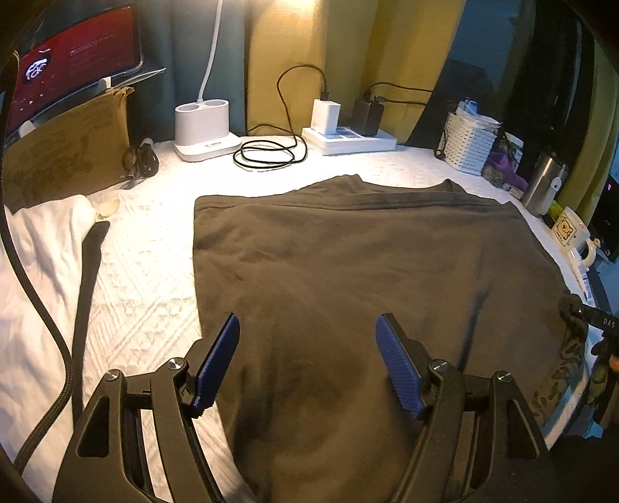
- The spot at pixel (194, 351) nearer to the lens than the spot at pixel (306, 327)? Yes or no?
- Yes
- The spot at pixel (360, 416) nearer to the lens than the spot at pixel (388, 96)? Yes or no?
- Yes
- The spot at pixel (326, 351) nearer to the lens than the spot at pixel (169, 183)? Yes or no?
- Yes
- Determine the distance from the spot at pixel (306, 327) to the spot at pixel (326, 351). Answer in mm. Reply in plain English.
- 19 millimeters
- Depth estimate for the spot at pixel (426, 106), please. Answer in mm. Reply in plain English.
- About 384 millimeters.
